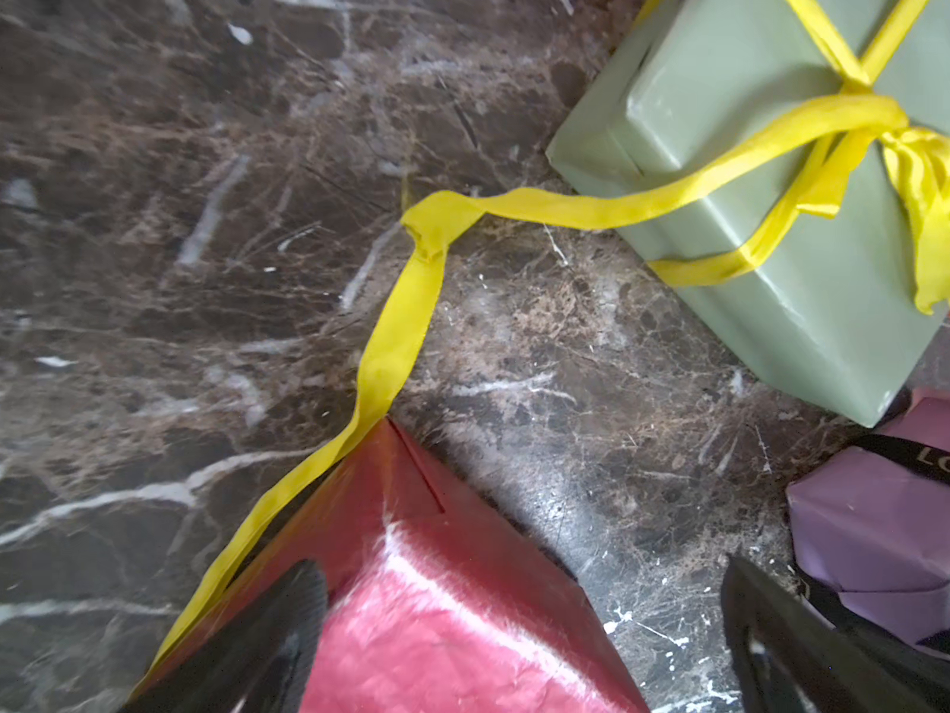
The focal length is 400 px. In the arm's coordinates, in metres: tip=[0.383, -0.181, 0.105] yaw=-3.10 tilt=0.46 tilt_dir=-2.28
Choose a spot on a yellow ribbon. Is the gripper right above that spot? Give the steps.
Yellow ribbon: at (936, 172)
Where the gripper would land: (456, 446)
Error right in the picture ≈ 0.156 m
Error up in the picture ≈ 0.104 m
Picture right, in the arm's axes = (cos(yaw), sin(yaw)) = (cos(-3.10), sin(-3.10)) = (-0.999, -0.042)
Picture up, in the arm's axes = (-sin(yaw), cos(yaw)) = (0.042, -0.999)
Move = error right × picture right + error up × picture up = 0.156 × (-0.999, -0.042) + 0.104 × (0.042, -0.999) = (-0.151, -0.110) m
Target = tip + move = (0.383, -0.181) + (-0.151, -0.110) = (0.232, -0.291) m
Length of the move = √((-0.151)² + (-0.110)²) = 0.187 m
Lined up (within 0.02 m)? 0.187 ≥ 0.02, so no
